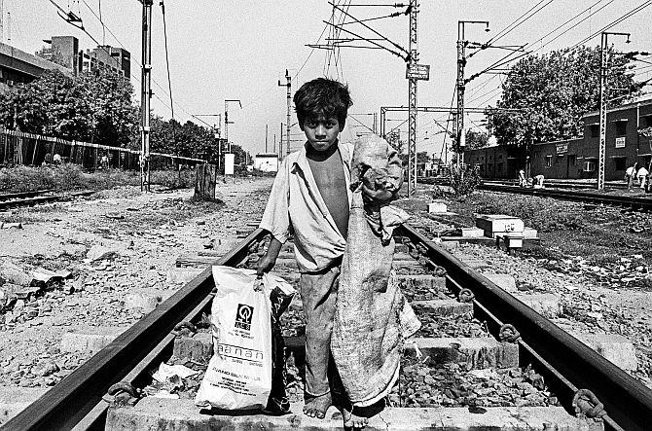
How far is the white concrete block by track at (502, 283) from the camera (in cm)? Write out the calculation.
Opposite edges: (485, 273), (515, 292)
Physical size: about 33.1 cm
Size in pixels = sqrt((515 - 485)^2 + (292 - 273)^2) = 36 px
Focal length: about 640 px
Distance from the camera = focal length * physical size / size in pixels = 640 * 33.1 / 36 = 588.4 cm
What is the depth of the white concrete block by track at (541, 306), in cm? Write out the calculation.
Opposite edges: (514, 296), (560, 298)
Physical size: about 36.7 cm
Size in pixels = sqrt((560 - 514)^2 + (298 - 296)^2) = 46 px
Distance from the camera = focal length * physical size / size in pixels = 640 * 36.7 / 46 = 510.6 cm
